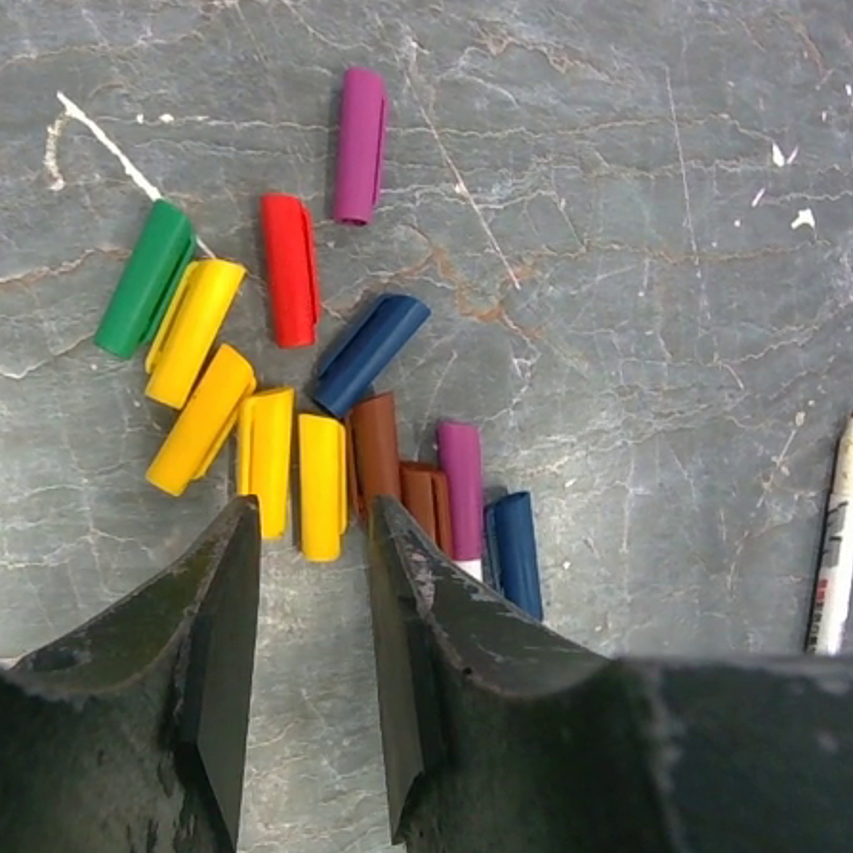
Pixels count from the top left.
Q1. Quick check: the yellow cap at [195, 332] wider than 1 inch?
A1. No

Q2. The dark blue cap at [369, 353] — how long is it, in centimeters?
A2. About 4 centimeters

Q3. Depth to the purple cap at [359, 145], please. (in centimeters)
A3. About 21 centimeters

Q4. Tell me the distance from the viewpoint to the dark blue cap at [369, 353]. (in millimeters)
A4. About 210 millimeters

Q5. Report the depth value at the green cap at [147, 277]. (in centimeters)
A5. About 19 centimeters

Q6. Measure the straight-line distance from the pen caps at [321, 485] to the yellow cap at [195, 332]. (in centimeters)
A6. About 5 centimeters

